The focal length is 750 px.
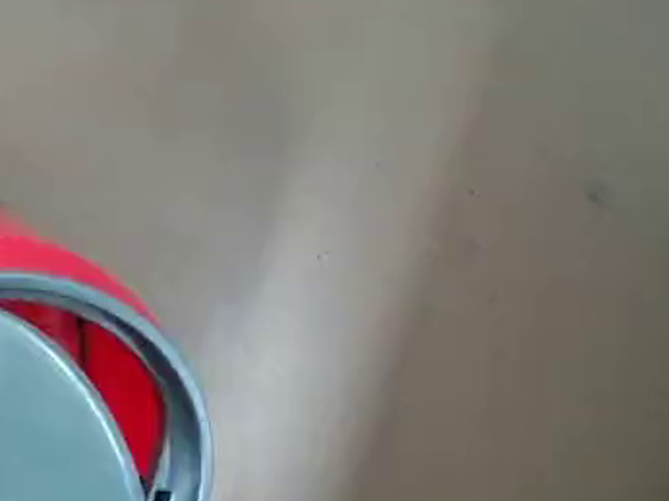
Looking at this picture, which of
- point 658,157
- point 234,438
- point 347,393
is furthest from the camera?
point 658,157

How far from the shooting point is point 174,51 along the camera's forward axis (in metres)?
0.469

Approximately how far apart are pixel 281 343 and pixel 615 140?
1.249 ft

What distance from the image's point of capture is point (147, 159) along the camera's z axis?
46.8 centimetres

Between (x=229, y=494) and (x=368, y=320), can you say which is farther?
(x=368, y=320)

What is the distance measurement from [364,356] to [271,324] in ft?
0.308

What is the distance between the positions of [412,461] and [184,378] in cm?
40.3

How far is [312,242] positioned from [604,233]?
0.330 meters

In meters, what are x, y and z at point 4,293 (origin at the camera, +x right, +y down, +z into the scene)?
(-0.112, 0.014, 0.245)

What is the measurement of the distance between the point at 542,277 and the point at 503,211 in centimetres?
8.5

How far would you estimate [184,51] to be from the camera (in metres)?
0.473

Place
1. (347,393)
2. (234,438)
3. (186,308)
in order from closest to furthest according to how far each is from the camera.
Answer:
(186,308) → (234,438) → (347,393)

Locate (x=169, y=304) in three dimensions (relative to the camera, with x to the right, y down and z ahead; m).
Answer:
(-0.110, 0.036, 0.490)

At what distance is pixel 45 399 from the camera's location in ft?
0.778

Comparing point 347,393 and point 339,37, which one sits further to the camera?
point 347,393

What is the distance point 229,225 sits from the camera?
1.668ft

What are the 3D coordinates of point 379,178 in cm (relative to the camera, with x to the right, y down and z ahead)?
(3.2, -5.2, 57.8)

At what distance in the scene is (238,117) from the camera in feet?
1.647

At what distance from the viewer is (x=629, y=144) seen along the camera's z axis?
741mm

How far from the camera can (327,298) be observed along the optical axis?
1.856 feet

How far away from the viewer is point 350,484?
0.609 m

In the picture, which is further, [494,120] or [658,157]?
[658,157]

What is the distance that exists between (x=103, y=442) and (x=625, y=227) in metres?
0.633
